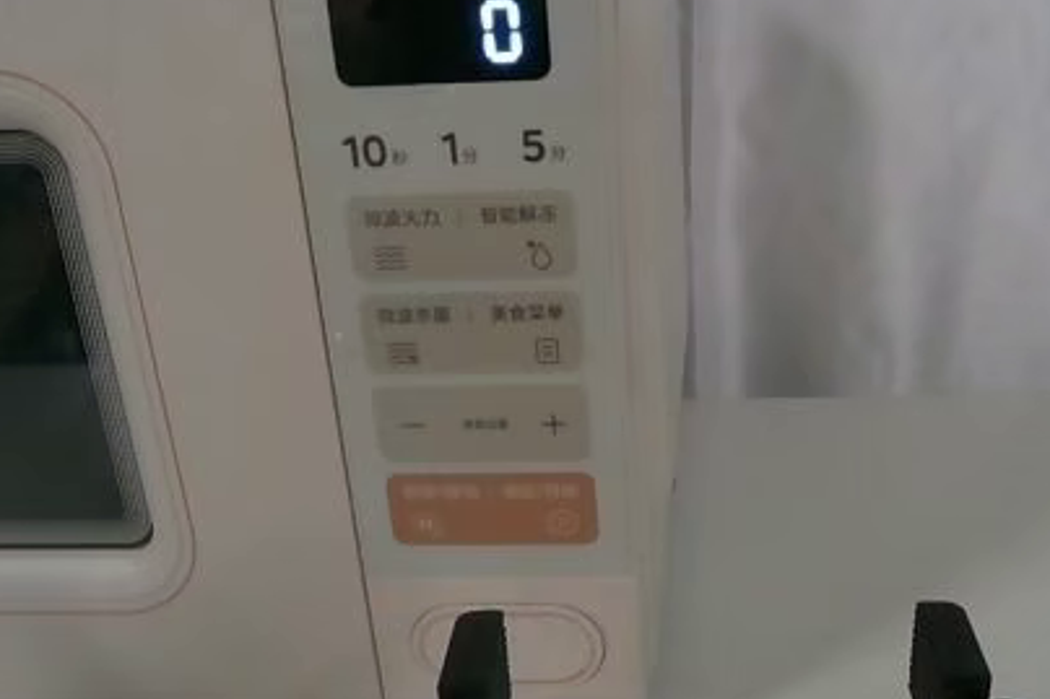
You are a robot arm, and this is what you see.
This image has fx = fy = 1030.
What's the span of the button at (430, 422) along its longest direction (mm)?
57
Estimate how far from the lens the button at (430, 422) is. Give it in mm.
280
In this picture, how far from the camera is the display at (440, 29) (mm)?
244
